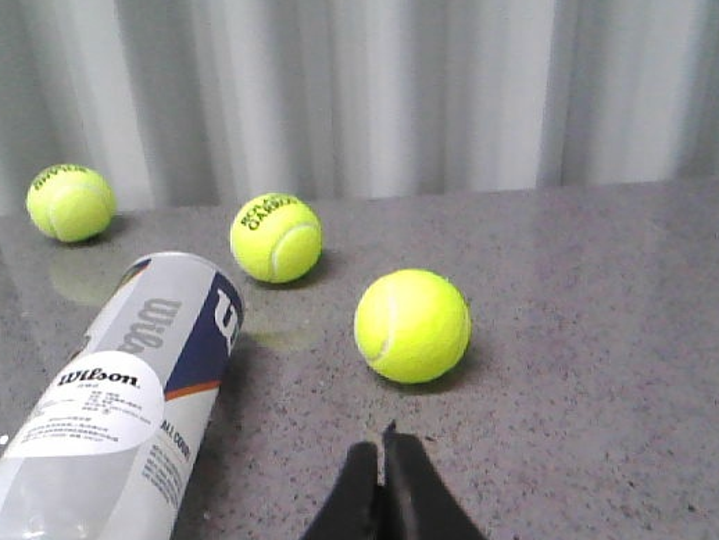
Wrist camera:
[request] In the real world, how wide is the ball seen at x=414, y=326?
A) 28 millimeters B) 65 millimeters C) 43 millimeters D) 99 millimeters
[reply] B)
